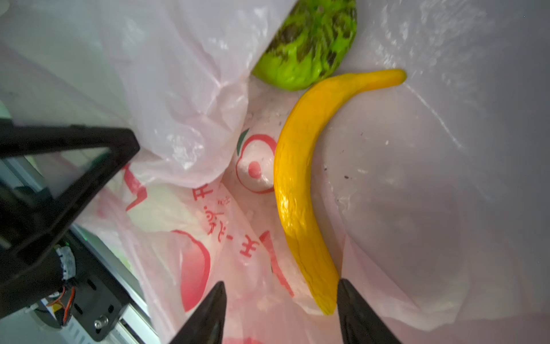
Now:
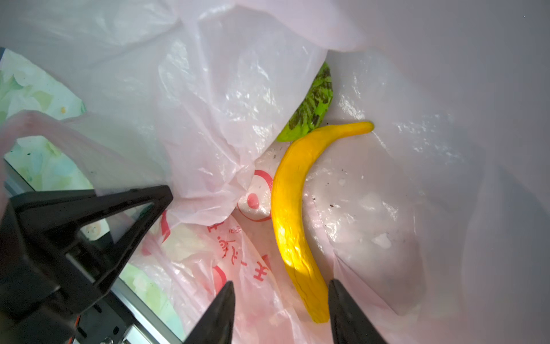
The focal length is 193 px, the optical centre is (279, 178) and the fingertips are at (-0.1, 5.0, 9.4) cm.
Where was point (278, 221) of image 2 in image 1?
[280, 191]
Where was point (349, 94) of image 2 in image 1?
[376, 35]
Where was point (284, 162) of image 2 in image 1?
[291, 120]
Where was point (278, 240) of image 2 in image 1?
[280, 214]
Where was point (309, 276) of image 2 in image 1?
[316, 256]
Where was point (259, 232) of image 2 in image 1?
[260, 205]
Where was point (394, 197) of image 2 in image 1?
[425, 170]
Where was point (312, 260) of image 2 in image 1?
[320, 239]
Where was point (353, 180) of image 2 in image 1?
[375, 147]
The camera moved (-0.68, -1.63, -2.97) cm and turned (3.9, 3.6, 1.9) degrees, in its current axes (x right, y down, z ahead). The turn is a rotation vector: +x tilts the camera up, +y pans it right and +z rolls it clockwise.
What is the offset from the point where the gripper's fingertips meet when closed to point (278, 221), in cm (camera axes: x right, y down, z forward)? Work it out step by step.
Match in image 1: (280, 191)
Lens distortion: small, but non-square pixels can throw off triangulation
Depth: about 17.2 cm
Right of the camera: about -0.1 cm
Down from the camera: about 3.6 cm
Offset = (right, down, depth) - fingertips = (-0.1, 3.6, 17.2) - (-0.1, 5.0, 9.4) = (0.0, -1.4, 7.8) cm
Is that point where the fingertips would close? no
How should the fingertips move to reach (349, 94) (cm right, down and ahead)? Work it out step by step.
Match in image 1: (376, 35)
Lens distortion: small
With the camera's turn undone = (376, 35) rotated by (-3.9, -3.6, -1.9) degrees = (353, 55)
Disparity in y = 55 - 94 = -39 px
Pixels from centre = 55 - 178 = -123 px
Depth = (focal length * move down - pixels from centre * move ahead) / disparity = (193 * (-1.63) - (-123) * (-2.97)) / (-39) = (-314.59 - 365.31) / (-39) = -679.9 / (-39) = 17.4 cm
Right of the camera: about 6.4 cm
Down from the camera: about -7.1 cm
Offset = (right, down, depth) - fingertips = (6.4, -7.1, 17.4) - (-0.1, 5.0, 9.4) = (6.5, -12.1, 8.0) cm
Is that point where the fingertips would close? no
